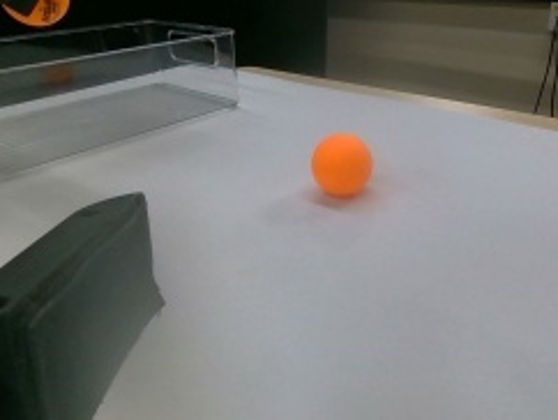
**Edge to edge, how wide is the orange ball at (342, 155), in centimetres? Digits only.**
3.7

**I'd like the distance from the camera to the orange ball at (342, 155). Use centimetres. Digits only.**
31.0

